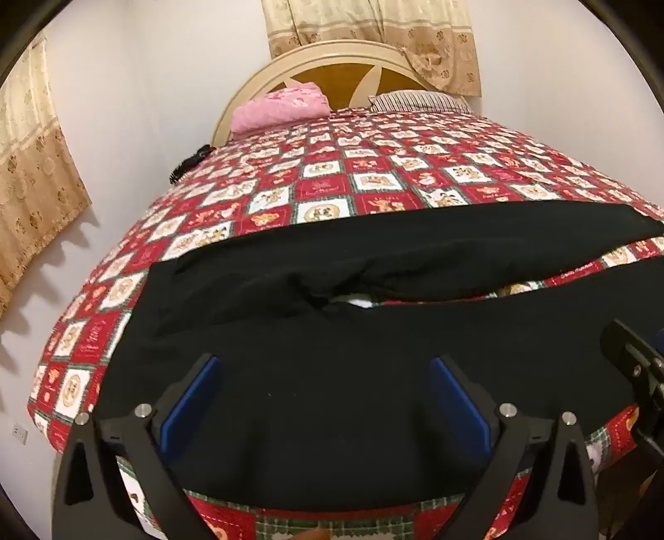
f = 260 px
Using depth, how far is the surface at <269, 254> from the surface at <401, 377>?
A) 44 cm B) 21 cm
B)
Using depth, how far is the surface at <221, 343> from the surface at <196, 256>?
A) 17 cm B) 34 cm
A)
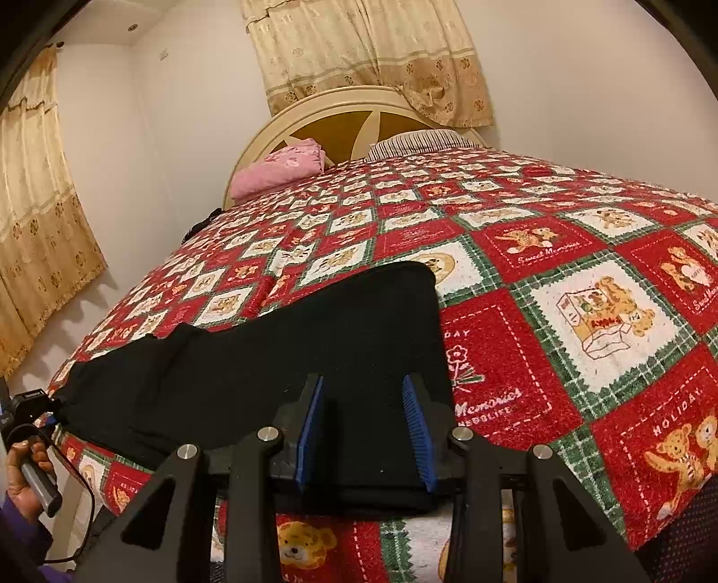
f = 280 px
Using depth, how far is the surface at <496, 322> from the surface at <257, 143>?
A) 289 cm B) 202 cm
B)
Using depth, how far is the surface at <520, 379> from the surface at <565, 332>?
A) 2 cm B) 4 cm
B)
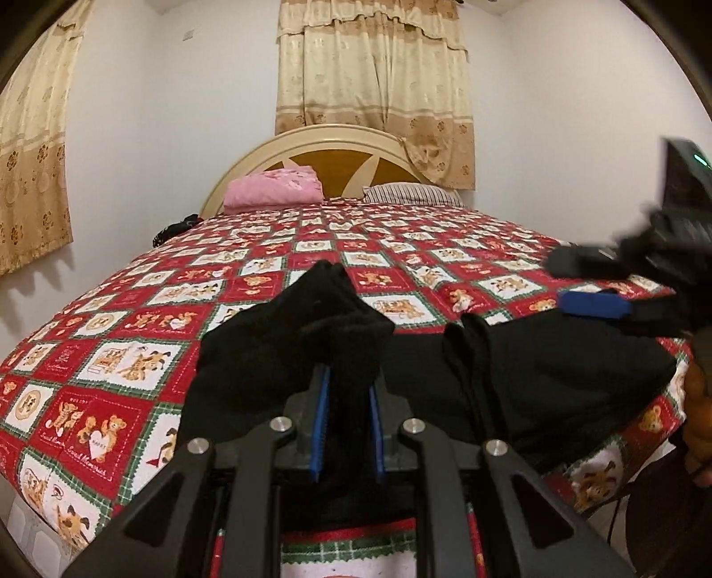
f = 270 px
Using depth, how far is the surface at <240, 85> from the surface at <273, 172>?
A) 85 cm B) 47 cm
A)
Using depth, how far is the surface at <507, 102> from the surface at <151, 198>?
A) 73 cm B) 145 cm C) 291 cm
C)
